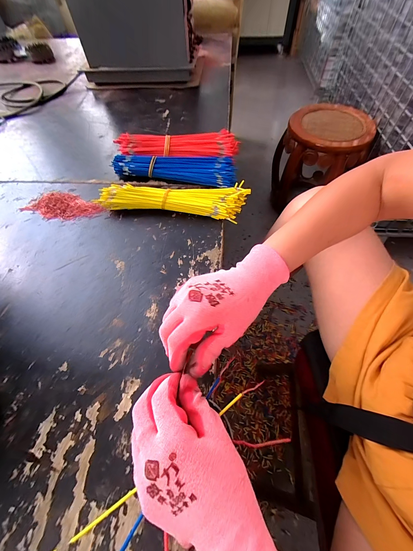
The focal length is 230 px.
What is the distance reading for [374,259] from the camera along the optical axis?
15.30 inches

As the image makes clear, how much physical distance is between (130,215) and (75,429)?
33.2 centimetres

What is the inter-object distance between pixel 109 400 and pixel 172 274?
183 mm

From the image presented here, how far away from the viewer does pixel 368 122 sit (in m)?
0.897

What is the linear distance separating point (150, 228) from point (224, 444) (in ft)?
1.092

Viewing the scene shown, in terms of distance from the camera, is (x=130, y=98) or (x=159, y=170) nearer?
(x=159, y=170)

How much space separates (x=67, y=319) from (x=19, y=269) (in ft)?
0.455

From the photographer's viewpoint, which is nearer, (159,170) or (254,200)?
(159,170)

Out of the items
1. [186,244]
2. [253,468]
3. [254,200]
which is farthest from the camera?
[254,200]

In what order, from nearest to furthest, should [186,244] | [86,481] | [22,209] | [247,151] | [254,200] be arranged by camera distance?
[86,481], [186,244], [22,209], [254,200], [247,151]

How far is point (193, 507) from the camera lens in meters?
0.157

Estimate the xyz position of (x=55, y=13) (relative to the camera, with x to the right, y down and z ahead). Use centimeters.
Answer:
(-111.4, -193.1, 168.9)

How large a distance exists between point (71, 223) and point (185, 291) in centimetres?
31.2

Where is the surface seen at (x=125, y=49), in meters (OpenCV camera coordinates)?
(-0.233, -0.654, 0.663)

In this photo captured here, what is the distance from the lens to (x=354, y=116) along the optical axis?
90.3 centimetres

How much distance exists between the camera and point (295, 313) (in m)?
0.906

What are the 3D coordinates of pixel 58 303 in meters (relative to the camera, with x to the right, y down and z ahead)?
(-0.224, 0.042, 0.346)

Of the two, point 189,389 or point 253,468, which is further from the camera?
point 253,468

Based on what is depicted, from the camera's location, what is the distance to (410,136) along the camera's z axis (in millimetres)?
722

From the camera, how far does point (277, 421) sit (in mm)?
727

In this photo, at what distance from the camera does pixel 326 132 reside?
853 millimetres

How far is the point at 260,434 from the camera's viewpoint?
71.3 centimetres

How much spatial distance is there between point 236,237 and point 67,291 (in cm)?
85.4
